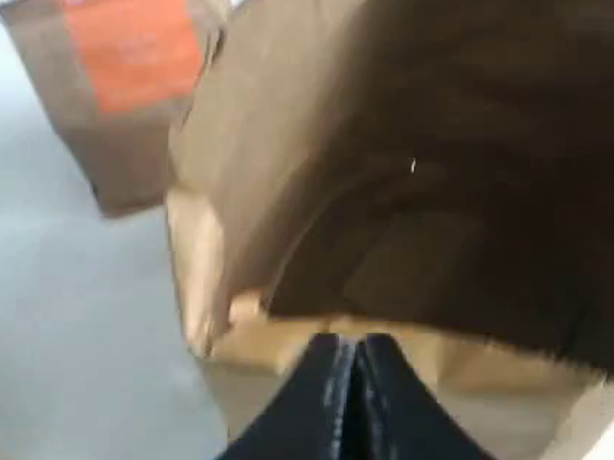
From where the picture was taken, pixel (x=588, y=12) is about 315 millimeters away.
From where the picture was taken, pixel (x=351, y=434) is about 101 millimeters away.
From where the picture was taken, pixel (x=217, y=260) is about 216 millimeters away.
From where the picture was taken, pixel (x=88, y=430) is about 429 millimeters away.
